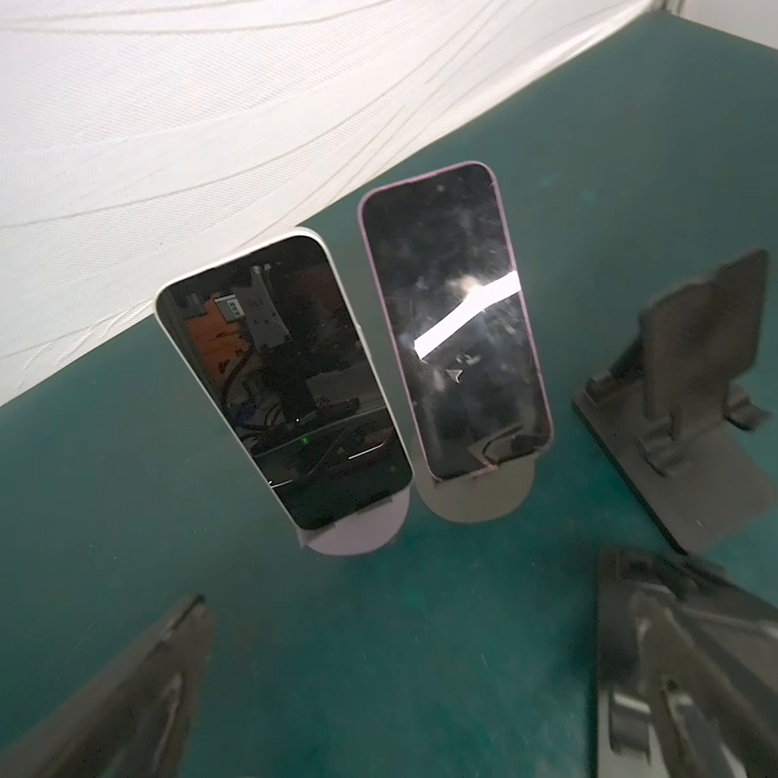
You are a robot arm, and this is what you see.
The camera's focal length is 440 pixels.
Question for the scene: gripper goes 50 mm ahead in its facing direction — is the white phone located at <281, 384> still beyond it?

Yes.

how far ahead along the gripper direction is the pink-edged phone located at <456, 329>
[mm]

Approx. 148 mm.

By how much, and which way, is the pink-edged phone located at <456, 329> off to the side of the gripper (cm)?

2.1 cm to the right.

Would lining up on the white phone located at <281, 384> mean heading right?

No.

